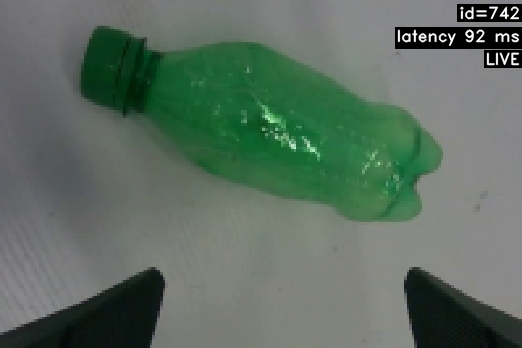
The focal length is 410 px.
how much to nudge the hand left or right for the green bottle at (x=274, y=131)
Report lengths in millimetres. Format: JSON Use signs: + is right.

{"right_mm": -2}

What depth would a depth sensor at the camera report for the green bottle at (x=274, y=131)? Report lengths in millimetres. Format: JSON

{"answer_mm": 165}

